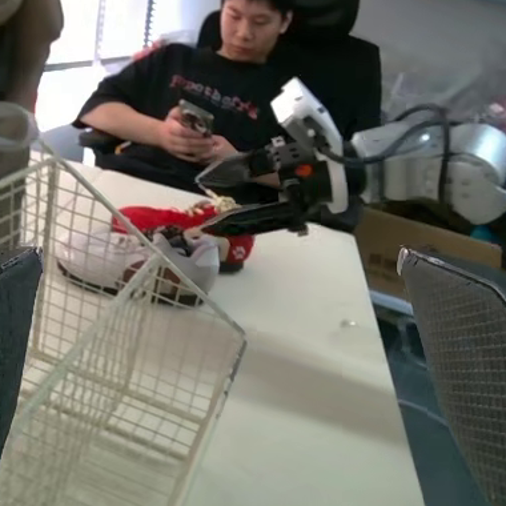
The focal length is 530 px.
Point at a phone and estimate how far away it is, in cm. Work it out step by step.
Position in the image: (196, 119)
Edge pixels: (182, 111), (212, 126)
Span in the image = √((212 − 182)² + (126 − 111)²) = 34 px
Actual span ≈ 6.7 cm
Depth = focal length × actual span ÷ span in the image = 530 × 6.7 ÷ 34 = 104.4 cm
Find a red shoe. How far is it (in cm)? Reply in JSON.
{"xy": [235, 248], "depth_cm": 58.3}
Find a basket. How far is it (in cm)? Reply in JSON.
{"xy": [128, 370], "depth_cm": 37.7}
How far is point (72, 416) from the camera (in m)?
0.33
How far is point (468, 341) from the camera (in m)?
0.08
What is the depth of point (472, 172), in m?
0.39
